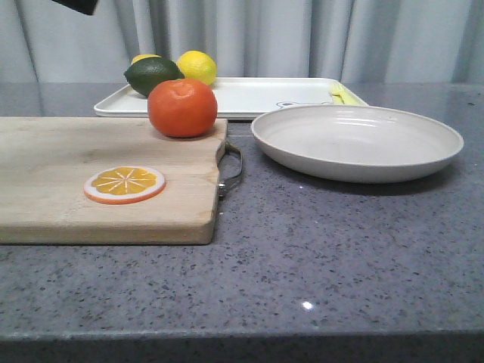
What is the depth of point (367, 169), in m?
0.284
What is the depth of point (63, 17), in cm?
72.3
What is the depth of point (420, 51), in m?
0.770
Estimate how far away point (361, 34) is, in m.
0.730
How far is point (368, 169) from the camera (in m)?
0.284
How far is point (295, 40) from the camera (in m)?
0.725
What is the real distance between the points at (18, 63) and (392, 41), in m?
0.767
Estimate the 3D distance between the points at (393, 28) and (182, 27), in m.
0.441
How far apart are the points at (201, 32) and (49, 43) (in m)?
0.309
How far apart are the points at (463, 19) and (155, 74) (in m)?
0.606
